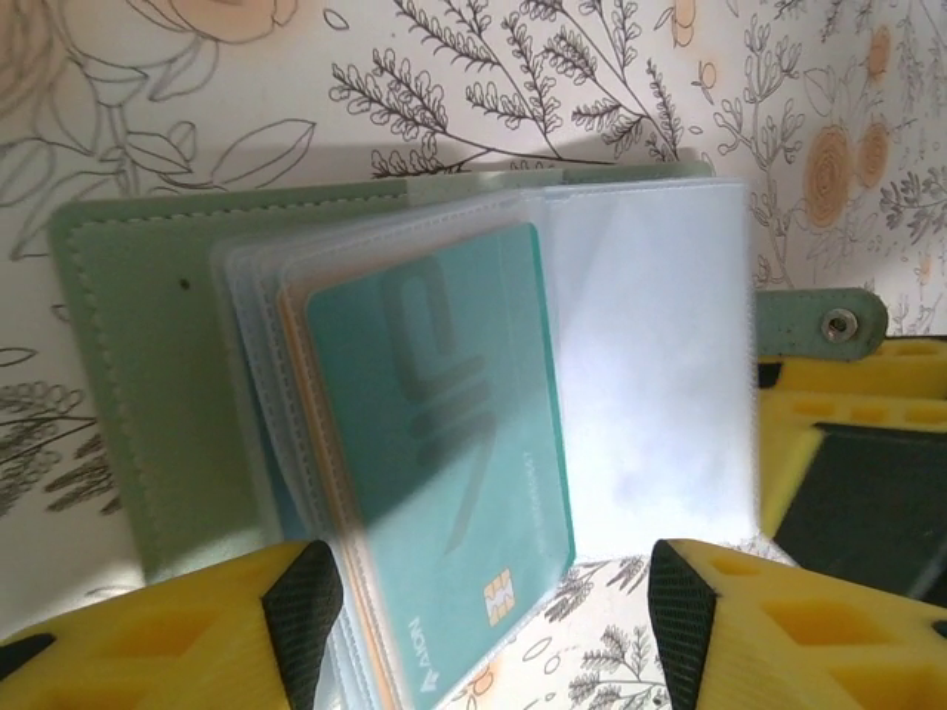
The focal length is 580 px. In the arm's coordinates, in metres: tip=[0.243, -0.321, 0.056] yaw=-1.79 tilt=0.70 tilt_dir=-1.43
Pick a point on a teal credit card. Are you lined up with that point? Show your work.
Teal credit card: at (446, 443)
Spot straight below the gripper: (429, 524)
Error right in the image ≈ 0.005 m
Error up in the image ≈ 0.014 m
Image right, in the arm's axes = (cos(yaw), sin(yaw)) = (cos(-1.79), sin(-1.79)) = (-0.217, -0.976)
Image up, in the arm's axes = (-sin(yaw), cos(yaw)) = (0.976, -0.217)
Move = error right · image right + error up · image up = 0.005 · (-0.217, -0.976) + 0.014 · (0.976, -0.217) = (0.013, -0.008) m
Target = tip + move = (0.243, -0.321) + (0.013, -0.008) = (0.256, -0.329) m
Distance to move = √(0.013² + (-0.008)²) = 0.015 m
Lined up (within 0.02 m)? 0.015 < 0.02, so yes
